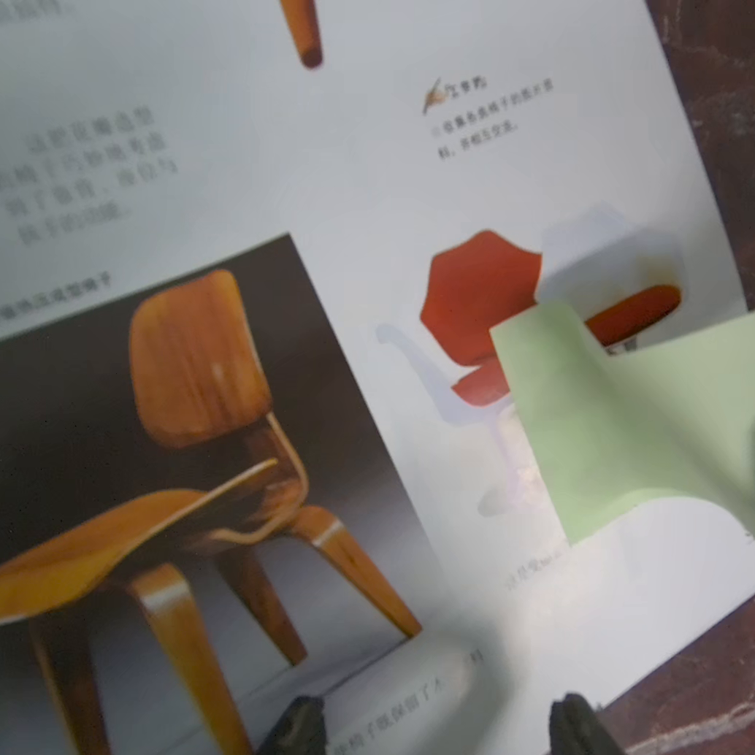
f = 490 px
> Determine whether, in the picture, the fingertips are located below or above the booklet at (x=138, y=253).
The fingertips appear below the booklet at (x=138, y=253) in the picture.
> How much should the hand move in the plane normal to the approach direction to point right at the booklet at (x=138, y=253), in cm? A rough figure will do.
You'd move 6 cm to the left and 8 cm up.
